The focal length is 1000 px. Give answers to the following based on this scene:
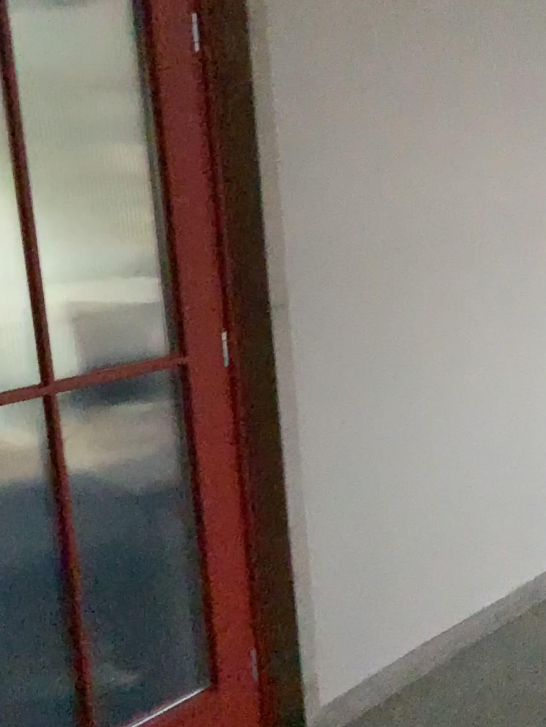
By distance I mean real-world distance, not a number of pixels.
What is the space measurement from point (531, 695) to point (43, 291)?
1.80 meters

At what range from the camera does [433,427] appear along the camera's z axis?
3.10 metres

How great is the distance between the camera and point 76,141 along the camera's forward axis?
7.26ft

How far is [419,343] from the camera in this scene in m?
3.02

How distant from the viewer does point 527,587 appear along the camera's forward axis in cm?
353

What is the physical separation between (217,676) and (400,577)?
70 centimetres

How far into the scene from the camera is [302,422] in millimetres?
2677

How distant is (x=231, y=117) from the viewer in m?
2.49

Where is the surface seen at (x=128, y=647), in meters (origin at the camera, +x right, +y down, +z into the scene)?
(-0.43, 0.84, 2.95)

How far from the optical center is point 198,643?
2592 millimetres

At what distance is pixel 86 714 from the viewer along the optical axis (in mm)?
2307

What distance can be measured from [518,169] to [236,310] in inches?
51.2

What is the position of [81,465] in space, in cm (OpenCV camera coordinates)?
(-52, 28, 270)

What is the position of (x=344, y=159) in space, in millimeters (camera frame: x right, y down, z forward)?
(196, -560, 2737)

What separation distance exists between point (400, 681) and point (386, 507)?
1.73ft

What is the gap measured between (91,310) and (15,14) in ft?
2.18

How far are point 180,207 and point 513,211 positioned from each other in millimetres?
1358

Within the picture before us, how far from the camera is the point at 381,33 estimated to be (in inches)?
111
